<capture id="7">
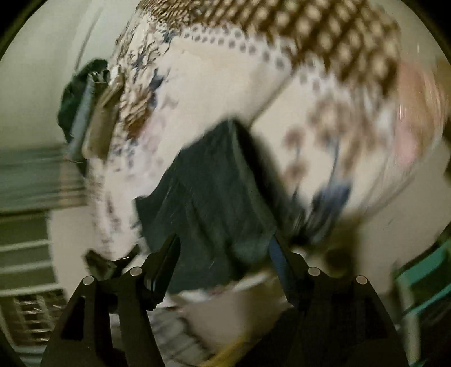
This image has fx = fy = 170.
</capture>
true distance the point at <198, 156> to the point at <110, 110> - 49 cm.
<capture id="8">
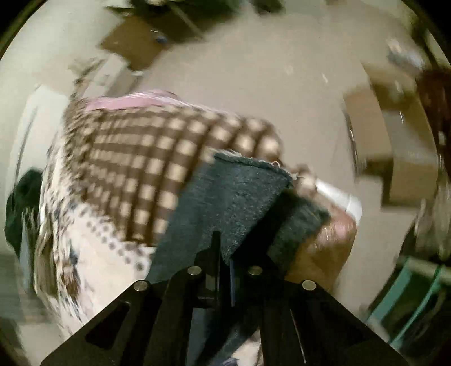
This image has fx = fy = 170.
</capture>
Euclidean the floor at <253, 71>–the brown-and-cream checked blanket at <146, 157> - 93 cm.
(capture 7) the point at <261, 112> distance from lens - 18 cm.
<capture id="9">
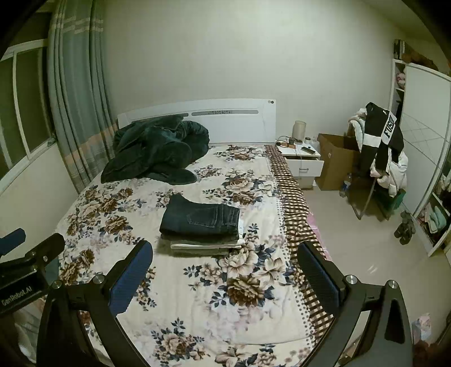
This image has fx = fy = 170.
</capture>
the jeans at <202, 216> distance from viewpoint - 77 cm.
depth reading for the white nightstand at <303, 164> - 173 cm.
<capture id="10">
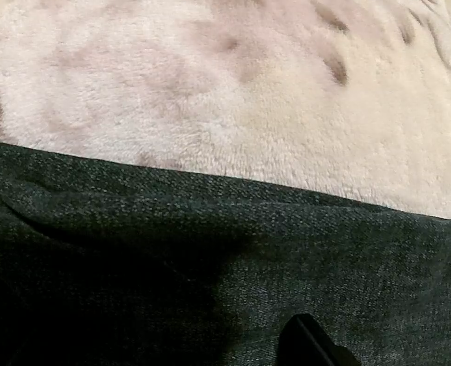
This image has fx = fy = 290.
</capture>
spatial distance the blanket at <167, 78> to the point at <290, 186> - 6 cm.
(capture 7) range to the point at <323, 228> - 16 cm.
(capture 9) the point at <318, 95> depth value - 167 cm.
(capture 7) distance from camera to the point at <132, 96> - 37 cm.
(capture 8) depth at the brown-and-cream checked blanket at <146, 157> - 19 cm.
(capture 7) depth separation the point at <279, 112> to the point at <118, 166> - 31 cm.
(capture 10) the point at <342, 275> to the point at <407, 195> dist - 5 cm.
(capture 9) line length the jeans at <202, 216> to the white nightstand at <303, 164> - 142 cm.
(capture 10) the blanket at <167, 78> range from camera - 10 cm.
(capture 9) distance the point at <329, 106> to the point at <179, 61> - 191 cm.
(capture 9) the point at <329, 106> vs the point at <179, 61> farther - The point at <329, 106>.
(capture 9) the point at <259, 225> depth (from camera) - 94 cm.
